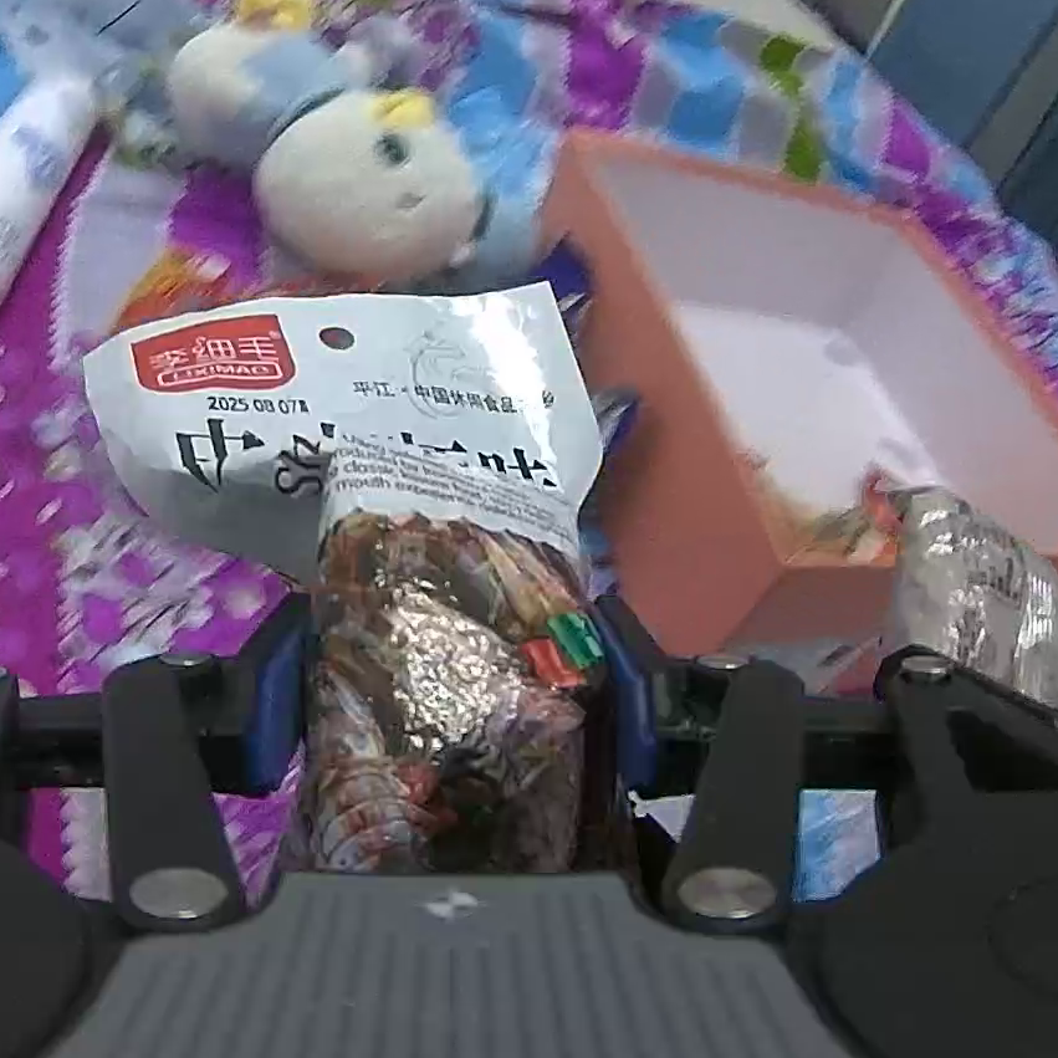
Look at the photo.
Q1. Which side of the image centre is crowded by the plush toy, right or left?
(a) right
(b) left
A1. b

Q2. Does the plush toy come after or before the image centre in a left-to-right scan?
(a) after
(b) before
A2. b

